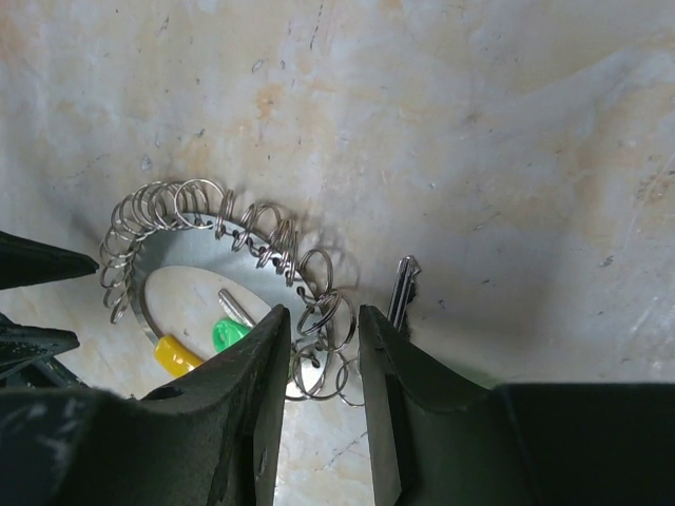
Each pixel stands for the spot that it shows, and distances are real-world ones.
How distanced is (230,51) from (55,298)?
22.1cm

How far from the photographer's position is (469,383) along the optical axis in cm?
7.9

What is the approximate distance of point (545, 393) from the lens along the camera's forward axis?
0.114 feet

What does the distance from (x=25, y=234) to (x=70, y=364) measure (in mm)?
98

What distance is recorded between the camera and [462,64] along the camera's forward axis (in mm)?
127

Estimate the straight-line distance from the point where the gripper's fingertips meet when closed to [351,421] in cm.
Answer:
5.3

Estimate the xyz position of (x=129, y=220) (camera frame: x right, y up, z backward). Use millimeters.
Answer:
(-114, 20, -226)

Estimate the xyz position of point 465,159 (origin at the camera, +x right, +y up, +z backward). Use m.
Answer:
(0.041, 0.031, -0.131)

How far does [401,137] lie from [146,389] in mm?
209

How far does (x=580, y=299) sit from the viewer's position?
0.395 ft

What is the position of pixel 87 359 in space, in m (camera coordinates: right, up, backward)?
(-0.168, -0.070, -0.275)

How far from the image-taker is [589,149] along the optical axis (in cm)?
11.4

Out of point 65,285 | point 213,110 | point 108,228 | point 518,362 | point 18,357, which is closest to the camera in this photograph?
point 518,362

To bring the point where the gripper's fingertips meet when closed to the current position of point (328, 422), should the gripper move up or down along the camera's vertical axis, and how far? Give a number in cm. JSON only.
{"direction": "down", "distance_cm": 5.1}

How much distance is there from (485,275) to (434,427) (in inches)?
3.53

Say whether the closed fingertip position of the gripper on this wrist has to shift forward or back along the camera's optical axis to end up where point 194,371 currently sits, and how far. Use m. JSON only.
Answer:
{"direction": "back", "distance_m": 0.061}

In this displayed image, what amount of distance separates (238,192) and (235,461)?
137mm

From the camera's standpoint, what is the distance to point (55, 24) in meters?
0.233

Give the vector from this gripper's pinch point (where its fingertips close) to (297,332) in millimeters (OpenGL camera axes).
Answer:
(-13, -12, -28)

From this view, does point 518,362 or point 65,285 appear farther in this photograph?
point 65,285

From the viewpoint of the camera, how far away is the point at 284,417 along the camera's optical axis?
0.622 feet

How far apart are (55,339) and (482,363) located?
19.6 centimetres

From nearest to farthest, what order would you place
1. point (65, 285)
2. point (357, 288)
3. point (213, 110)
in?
1. point (357, 288)
2. point (213, 110)
3. point (65, 285)

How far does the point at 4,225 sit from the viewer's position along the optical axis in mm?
307

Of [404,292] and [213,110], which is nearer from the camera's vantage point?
[404,292]

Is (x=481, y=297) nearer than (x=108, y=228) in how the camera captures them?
Yes

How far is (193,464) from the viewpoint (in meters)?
0.050
